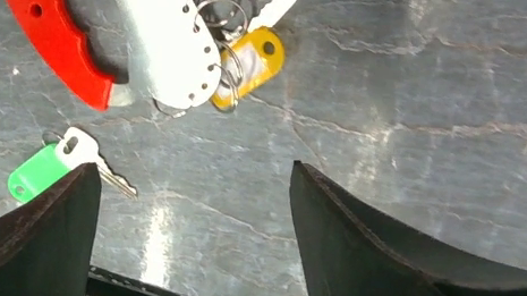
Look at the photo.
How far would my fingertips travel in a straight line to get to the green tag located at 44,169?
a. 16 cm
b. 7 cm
a. 16 cm

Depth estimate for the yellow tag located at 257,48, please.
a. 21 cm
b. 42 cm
a. 21 cm

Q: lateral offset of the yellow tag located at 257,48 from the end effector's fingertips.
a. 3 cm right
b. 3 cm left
a. 3 cm right

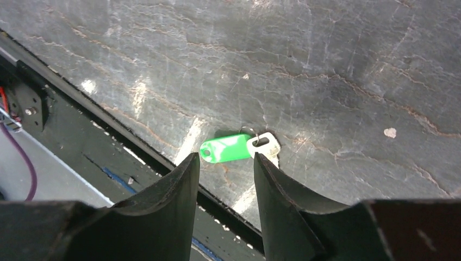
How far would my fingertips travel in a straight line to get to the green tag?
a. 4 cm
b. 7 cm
a. 4 cm

